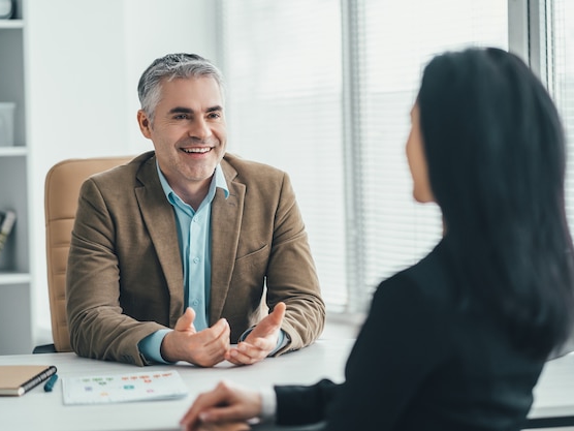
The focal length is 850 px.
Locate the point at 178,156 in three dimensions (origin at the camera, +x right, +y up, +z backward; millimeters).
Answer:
(-295, 159, -2311)

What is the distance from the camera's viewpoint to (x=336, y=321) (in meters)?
3.61

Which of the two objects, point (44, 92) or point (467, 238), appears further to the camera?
point (44, 92)

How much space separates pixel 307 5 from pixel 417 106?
2.61 meters

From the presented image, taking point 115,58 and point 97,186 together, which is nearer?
point 97,186

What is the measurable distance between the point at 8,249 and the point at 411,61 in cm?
173

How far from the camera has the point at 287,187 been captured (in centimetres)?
240

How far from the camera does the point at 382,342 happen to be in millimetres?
1150

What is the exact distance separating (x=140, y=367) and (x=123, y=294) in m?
0.42

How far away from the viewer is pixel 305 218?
3759 mm

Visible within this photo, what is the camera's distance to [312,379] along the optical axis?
5.71ft

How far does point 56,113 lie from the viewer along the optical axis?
3.51 m

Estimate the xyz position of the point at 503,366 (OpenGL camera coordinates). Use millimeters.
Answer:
(293, -204, -1153)

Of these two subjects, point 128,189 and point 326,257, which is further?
point 326,257

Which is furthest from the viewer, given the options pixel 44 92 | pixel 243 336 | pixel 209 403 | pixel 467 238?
pixel 44 92

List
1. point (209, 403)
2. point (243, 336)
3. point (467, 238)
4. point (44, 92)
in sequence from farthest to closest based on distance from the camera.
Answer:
point (44, 92) > point (243, 336) > point (209, 403) > point (467, 238)

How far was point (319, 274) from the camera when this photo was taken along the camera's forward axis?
3.72 meters

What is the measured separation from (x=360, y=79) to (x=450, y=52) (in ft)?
7.59

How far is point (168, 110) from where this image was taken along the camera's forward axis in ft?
7.62

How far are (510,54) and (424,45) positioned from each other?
2058 millimetres

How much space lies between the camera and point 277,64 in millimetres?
3813

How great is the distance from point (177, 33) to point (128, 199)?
192 centimetres

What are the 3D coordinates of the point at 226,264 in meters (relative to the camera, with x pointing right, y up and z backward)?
(-0.16, -0.13, -2.27)
